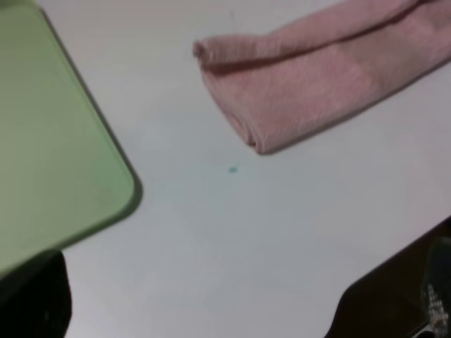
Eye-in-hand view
[INFO] sideways alignment to the tray seen at [49, 141] (inches; count right as positive): -7.6
[INFO] the tray seen at [49, 141] distance along gripper axis (inches): 13.2
